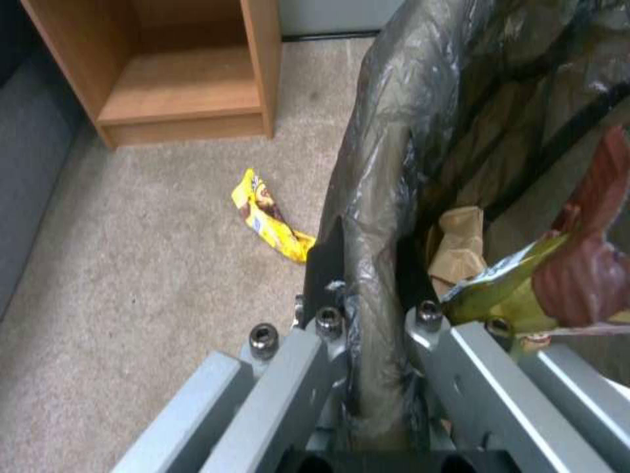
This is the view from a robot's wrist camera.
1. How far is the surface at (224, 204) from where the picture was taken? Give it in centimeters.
66.3 cm.
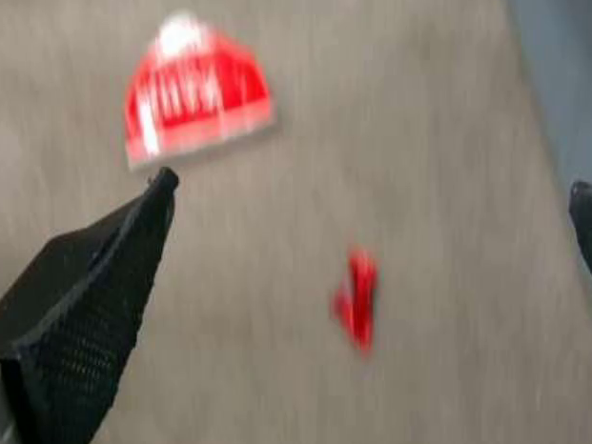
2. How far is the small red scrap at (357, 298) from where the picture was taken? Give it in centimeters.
40.1 cm.
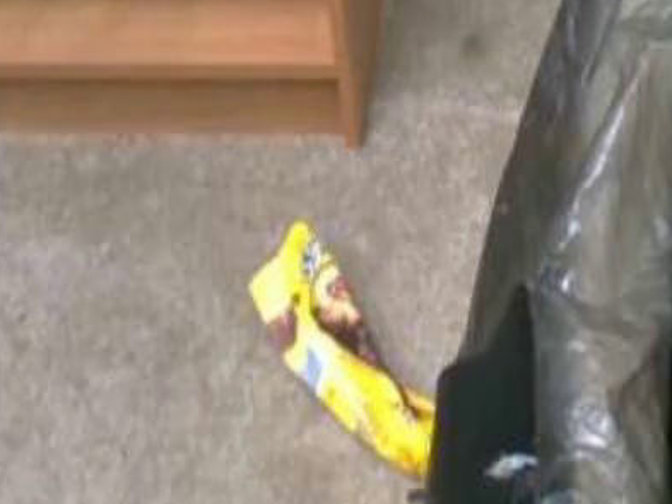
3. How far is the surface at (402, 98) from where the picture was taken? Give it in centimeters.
79.5 cm.
